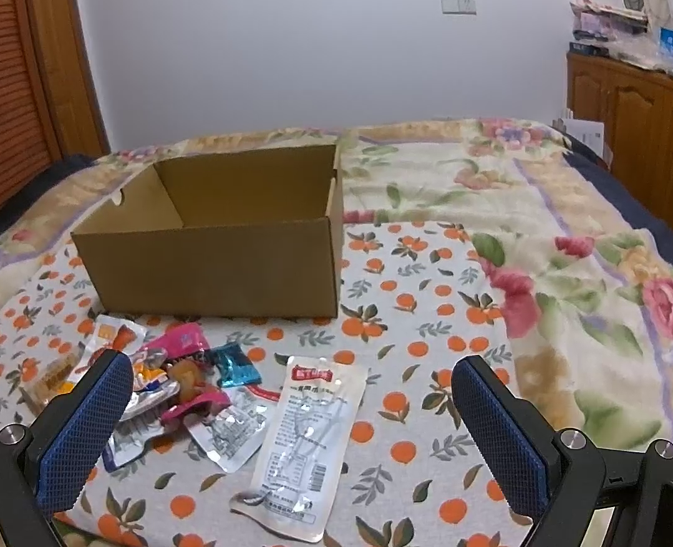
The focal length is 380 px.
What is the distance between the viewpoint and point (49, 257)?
1.923ft

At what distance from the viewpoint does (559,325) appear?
15.04 inches

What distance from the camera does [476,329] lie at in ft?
1.27

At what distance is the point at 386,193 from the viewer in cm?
71.9

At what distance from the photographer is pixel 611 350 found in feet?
1.17

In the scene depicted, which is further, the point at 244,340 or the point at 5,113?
the point at 5,113

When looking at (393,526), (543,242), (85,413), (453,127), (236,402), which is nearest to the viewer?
(85,413)

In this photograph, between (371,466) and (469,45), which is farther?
(469,45)

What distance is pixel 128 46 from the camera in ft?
5.08

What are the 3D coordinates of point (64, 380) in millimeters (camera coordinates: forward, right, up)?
(317, -279, -119)

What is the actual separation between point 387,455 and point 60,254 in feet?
2.04

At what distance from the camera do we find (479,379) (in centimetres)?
9.4

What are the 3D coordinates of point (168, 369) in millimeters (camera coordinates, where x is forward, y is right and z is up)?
(333, -158, -94)

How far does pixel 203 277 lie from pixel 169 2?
182.3 centimetres

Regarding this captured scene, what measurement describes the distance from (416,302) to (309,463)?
226mm

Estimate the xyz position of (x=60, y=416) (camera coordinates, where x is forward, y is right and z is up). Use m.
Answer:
(0.066, -0.061, -0.034)

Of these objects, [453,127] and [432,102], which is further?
[432,102]

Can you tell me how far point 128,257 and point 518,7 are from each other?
1964mm

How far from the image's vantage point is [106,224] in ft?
1.43

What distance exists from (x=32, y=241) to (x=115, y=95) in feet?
5.21

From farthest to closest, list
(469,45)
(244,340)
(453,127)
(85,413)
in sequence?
1. (469,45)
2. (453,127)
3. (244,340)
4. (85,413)

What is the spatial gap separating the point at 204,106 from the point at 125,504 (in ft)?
6.31

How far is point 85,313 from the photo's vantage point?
0.44 meters
